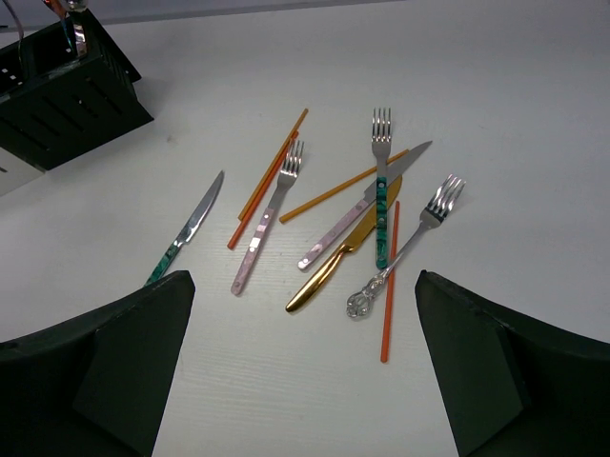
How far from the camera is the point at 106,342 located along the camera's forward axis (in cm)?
8.6

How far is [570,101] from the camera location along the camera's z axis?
45.9cm

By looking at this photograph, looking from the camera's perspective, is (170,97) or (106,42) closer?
(106,42)

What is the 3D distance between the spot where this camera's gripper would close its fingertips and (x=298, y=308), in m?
0.288

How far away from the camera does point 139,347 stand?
103mm

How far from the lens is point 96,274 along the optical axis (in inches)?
19.52

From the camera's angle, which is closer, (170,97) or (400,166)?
(400,166)

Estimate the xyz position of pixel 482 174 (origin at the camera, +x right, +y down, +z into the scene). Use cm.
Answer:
(21.6, -6.2, 44.6)

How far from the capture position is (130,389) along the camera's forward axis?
0.098 m

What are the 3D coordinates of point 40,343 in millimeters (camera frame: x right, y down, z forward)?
(-54, 24, 77)

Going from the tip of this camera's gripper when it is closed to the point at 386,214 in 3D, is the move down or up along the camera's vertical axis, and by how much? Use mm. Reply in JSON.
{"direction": "up", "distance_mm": 35}

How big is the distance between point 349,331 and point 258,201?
0.654 ft

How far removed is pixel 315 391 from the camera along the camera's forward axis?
0.392 metres

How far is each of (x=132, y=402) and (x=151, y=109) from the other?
0.577m

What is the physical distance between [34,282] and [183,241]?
0.222m

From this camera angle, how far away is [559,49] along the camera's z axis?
0.489 meters

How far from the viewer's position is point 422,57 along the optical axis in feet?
1.728

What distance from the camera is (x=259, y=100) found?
0.553 m

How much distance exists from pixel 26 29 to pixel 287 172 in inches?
26.81

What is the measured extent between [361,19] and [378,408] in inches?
21.40

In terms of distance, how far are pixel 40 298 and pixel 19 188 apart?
20.0cm

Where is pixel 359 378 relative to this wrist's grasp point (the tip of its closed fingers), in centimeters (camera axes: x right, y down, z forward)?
(6.0, 13.7, 24.0)

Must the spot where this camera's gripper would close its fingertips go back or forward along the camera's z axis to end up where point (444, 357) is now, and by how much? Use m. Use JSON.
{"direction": "back", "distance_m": 0.032}

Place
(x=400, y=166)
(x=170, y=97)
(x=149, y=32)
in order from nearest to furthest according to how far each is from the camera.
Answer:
(x=400, y=166)
(x=170, y=97)
(x=149, y=32)

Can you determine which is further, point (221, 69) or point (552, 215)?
point (221, 69)

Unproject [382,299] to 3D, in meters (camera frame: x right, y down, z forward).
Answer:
(0.089, 0.080, 0.415)

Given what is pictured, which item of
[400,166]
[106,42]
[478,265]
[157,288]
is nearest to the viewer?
[157,288]
